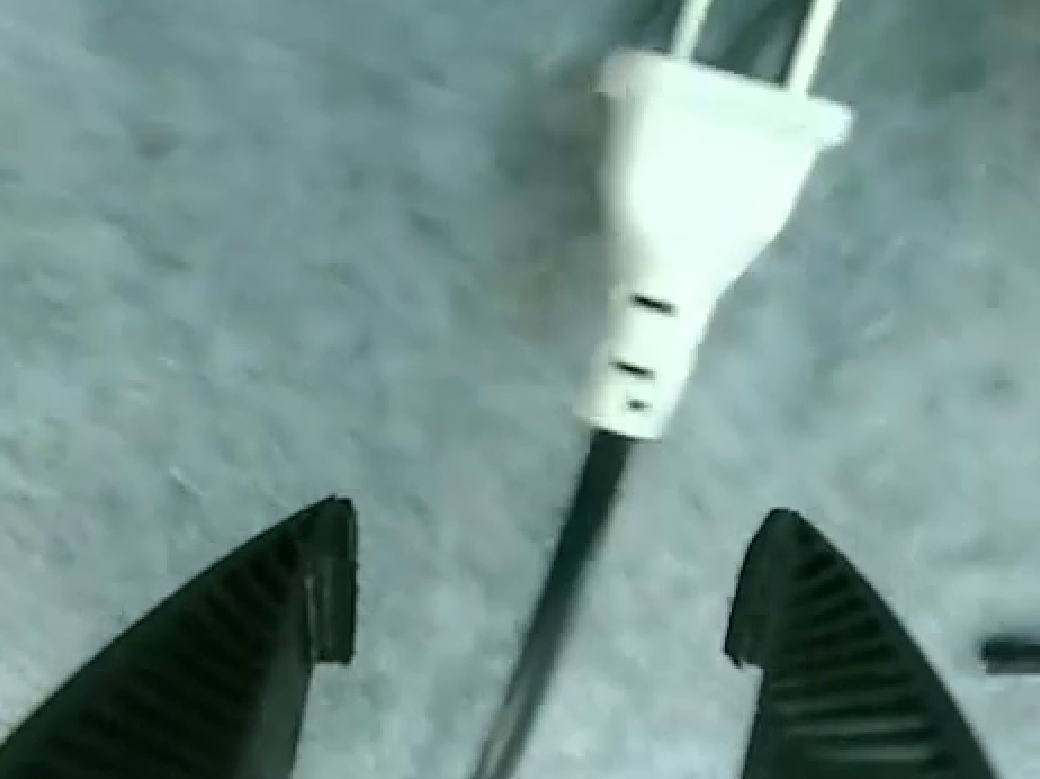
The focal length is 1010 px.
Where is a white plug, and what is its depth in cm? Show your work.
Pixel: (712, 147)
Opposite edges: (611, 120), (782, 225)
Size in the image = sqrt((782 - 611)^2 + (225 - 120)^2) = 201 px
Actual size: about 2.2 cm
Depth = focal length * actual size / size in the image = 1010 * 2.2 / 201 = 11.1 cm
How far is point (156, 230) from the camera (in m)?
0.123
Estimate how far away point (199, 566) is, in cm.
15.1
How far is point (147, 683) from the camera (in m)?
0.093
